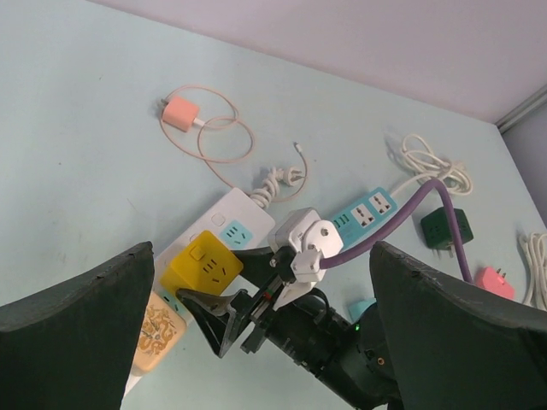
how far forward must the claw go to be level with the white power strip at [236, 213]

225 mm.

sideways move needed to align with the white power strip at [236, 213]?

Left: 36 mm.

